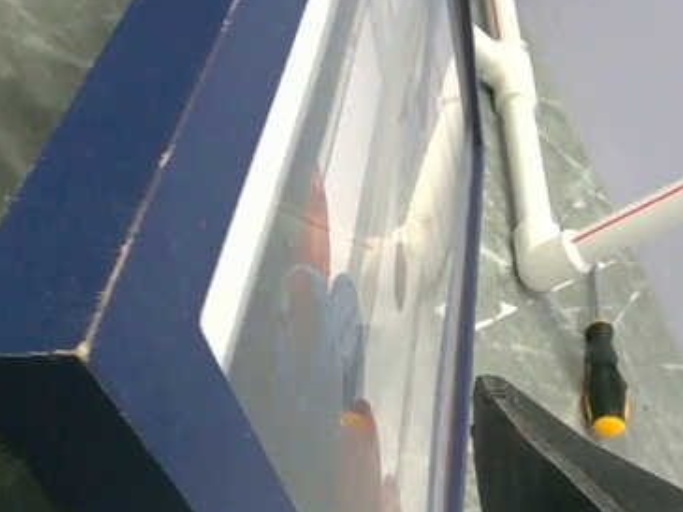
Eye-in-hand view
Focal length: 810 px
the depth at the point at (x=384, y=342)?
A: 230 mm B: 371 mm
A: 230 mm
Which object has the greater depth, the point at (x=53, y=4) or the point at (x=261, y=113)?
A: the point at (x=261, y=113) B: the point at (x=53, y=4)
B: the point at (x=53, y=4)
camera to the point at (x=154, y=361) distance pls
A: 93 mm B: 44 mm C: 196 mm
A: 93 mm
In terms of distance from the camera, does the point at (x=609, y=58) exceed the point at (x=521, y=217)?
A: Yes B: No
A: Yes
